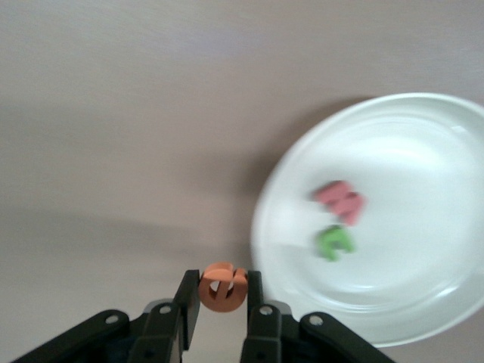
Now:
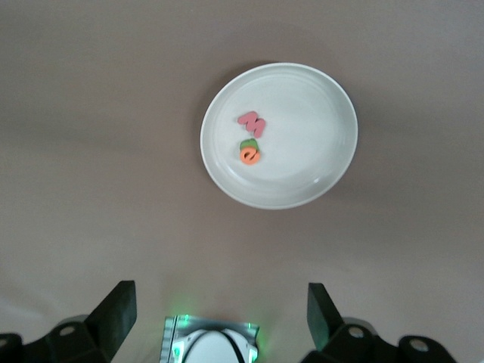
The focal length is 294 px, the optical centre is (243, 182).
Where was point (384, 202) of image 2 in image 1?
out of view
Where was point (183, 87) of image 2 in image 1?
[224, 142]
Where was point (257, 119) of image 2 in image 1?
[350, 193]
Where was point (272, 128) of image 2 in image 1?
[374, 209]
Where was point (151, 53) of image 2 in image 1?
[174, 87]
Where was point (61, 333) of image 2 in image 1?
on the gripper
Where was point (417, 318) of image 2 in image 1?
out of view
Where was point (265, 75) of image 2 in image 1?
[369, 118]
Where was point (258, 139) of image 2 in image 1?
[347, 227]
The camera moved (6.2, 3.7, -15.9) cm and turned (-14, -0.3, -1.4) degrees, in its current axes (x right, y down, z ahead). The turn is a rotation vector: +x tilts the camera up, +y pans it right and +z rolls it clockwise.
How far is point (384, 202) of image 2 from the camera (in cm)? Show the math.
Same point in image 1: out of view, so can't triangulate
Depth ≈ 44.4 cm
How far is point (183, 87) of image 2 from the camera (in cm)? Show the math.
Same point in image 1: (224, 142)
Lens distortion: small
Without the rotation = (224, 142) rotated by (14, 0.3, 1.4) degrees = (226, 64)
Disparity in x = 226 - 183 = 43 px
Pixels from centre = 226 - 243 = -17 px
Depth = (focal length · move right - pixels from centre · move ahead) / disparity = (294 · 6.2 - (-17) · (-15.9)) / 43 = (1822.8 - 270.3) / 43 = 1552.5 / 43 = 36.1 cm
